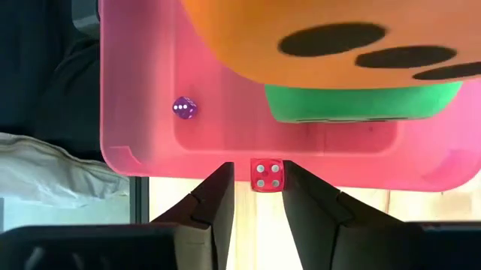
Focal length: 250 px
Input: With image x growing to the right, if the target is the tiny purple die near (x=184, y=107) and the gripper is at the small red die near (x=266, y=168), is the error (target x minus gripper x) negative or positive?
Output: Negative.
Input: If the picture were rotated 90 degrees to the left, would the small red die near (x=266, y=168) sit above or below the tiny purple die near (x=184, y=107)?
Output: Above.
Input: If they were exactly equal in size, which would fill less of the frame: the small red die near (x=266, y=168) or the tiny purple die near (x=184, y=107)?
Output: The tiny purple die.
Input: In a nearest-first ordering of the small red die near (x=266, y=168) and the tiny purple die near (x=184, y=107) by distance from the camera, would placing the tiny purple die near (x=184, y=107) second be correct or wrong?
Output: Correct.
